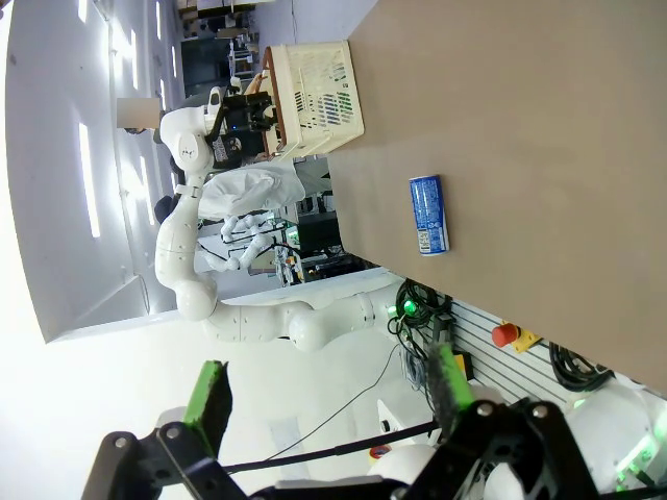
Between the basket at [314, 94] and the spot at [67, 176], the one lying at greater depth is the spot at [67, 176].
Between the spot at [456, 348] and the spot at [152, 192], the one lying at greater depth is the spot at [152, 192].
Between the spot at [105, 224] and the spot at [456, 345], the one lying at greater depth is the spot at [105, 224].
The distance between the lens and the spot at [128, 377] is 1.69 m.
The real-world distance between the spot at [152, 192] and the basket at [314, 94] is approximately 4.08 m.
The spot at [297, 372] lies at roughly 1.81 m from the camera.
